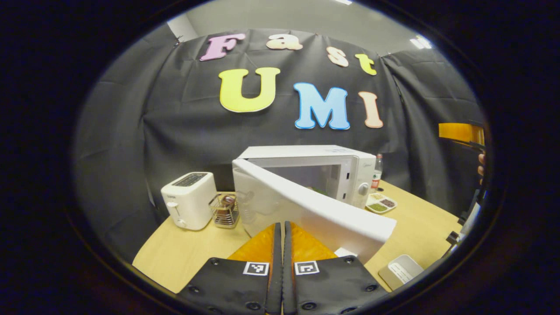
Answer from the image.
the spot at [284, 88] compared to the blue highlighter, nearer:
Can't see any blue highlighter.
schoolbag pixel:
Not found.
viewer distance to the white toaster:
34 centimeters.
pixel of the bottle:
[377, 170]
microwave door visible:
Yes.
